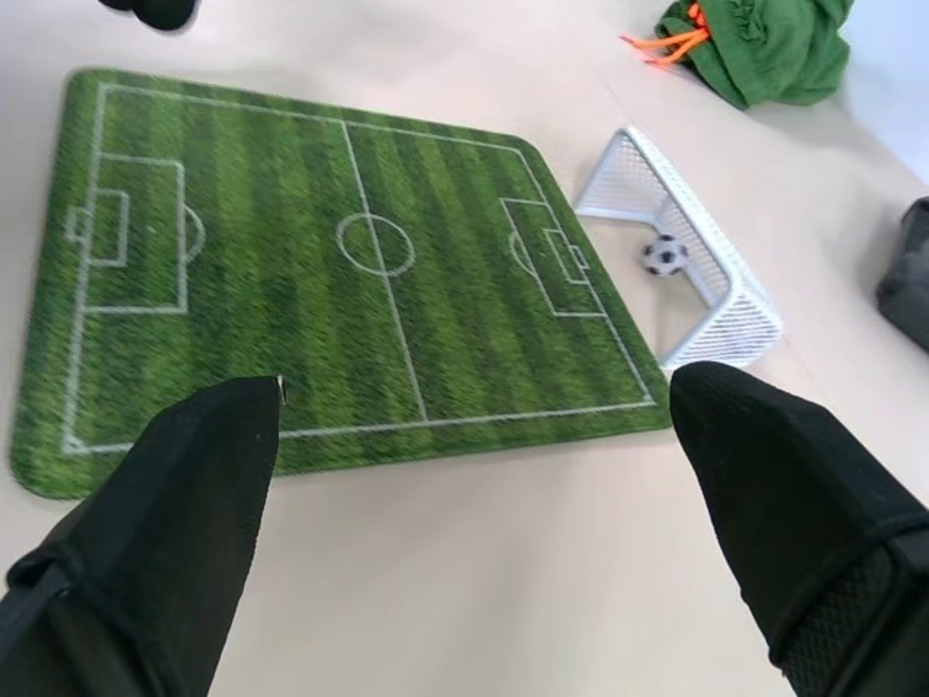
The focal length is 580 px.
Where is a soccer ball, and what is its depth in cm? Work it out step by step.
Position in the image: (665, 254)
Edges: (650, 242), (679, 271)
Apparent span = sqrt((679 - 650)**2 + (271 - 242)**2) = 41 px
True span ~ 2.3 cm
Depth = focal length * true span / apparent span = 580 * 2.3 / 41 = 32.5 cm
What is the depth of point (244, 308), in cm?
20.5
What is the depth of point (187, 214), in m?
0.223
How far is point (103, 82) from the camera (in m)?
0.253
